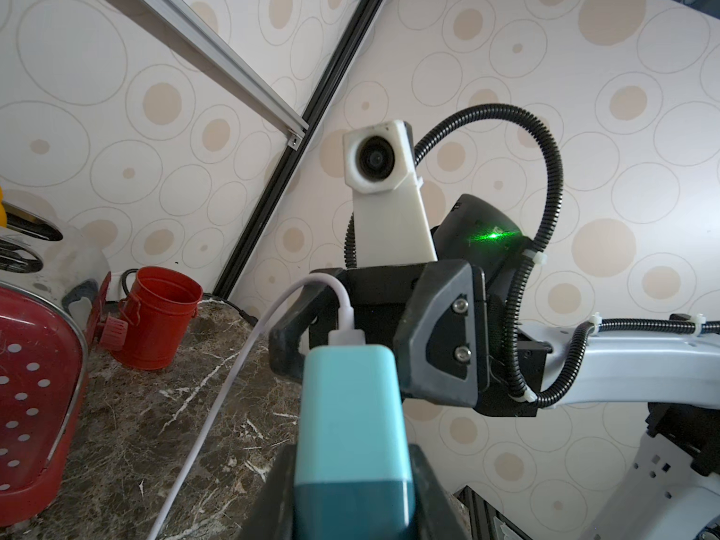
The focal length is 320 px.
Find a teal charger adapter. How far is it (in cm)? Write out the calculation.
Location: (351, 415)
Endpoints: (295, 449), (407, 446)
Size in the image = √((407 − 295)² + (449 − 446)²) = 112 px
True size ≈ 2.6 cm
Distance = focal length × true size ÷ size in the image = 320 × 2.6 ÷ 112 = 7.4 cm
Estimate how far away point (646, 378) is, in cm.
26.4
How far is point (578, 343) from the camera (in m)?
0.254
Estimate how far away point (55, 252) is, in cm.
26.3
